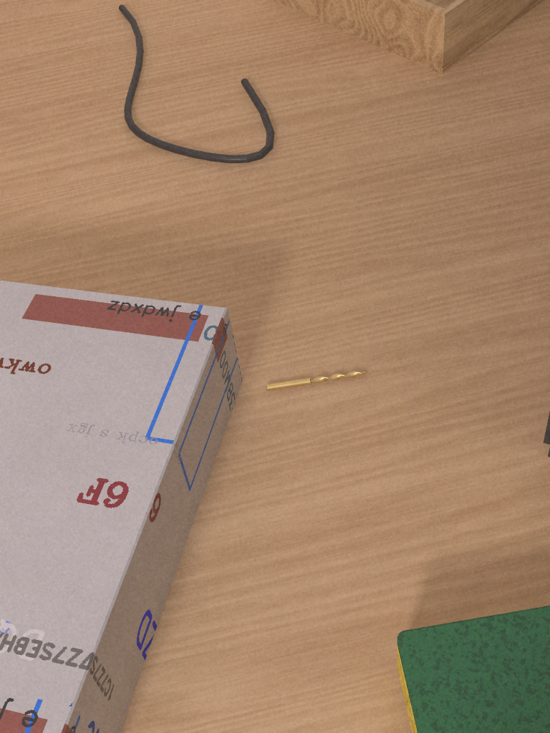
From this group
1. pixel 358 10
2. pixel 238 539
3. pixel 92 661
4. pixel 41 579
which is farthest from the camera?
pixel 358 10

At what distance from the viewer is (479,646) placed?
1.117 ft

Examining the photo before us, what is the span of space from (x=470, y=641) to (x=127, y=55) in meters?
0.488

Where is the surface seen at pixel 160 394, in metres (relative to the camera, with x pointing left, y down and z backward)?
(0.048, 0.012, -0.396)

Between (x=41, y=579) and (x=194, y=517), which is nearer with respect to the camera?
(x=41, y=579)

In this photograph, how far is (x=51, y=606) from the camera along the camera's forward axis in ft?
1.112

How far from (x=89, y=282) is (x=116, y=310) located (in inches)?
3.92

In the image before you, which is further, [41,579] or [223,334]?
[223,334]

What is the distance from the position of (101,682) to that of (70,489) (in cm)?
7.5

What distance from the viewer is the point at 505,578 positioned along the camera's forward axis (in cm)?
38.7

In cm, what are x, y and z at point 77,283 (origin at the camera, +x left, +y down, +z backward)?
(10.9, -4.6, -52.3)

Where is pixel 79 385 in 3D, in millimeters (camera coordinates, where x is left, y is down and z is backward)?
(84, 8, -404)

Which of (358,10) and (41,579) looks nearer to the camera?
(41,579)

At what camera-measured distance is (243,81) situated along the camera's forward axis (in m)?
0.624

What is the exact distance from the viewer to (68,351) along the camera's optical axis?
1.369 feet

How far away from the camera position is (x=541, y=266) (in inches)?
19.54

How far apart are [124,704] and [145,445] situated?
0.100 metres

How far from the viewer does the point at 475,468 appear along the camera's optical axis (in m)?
0.421

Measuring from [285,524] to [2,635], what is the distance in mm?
131

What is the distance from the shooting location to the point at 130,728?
0.363 m

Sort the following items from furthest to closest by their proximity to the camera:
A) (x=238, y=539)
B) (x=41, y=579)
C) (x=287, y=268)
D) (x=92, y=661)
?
(x=287, y=268), (x=238, y=539), (x=41, y=579), (x=92, y=661)

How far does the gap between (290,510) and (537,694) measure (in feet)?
0.436

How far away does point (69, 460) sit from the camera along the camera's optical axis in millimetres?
379
